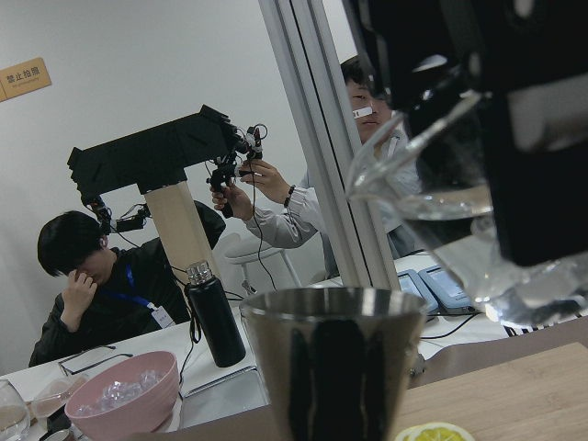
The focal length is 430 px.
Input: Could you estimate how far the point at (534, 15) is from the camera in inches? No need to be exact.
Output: 4 in.
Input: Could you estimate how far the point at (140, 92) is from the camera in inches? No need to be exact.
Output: 90 in.
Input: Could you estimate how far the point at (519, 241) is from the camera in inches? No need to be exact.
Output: 4 in.
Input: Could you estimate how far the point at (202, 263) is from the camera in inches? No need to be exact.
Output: 35 in.
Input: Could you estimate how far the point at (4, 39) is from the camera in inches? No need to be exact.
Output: 88 in.
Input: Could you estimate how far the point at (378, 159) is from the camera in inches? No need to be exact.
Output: 5 in.
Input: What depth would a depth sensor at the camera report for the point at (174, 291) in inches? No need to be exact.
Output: 59 in.
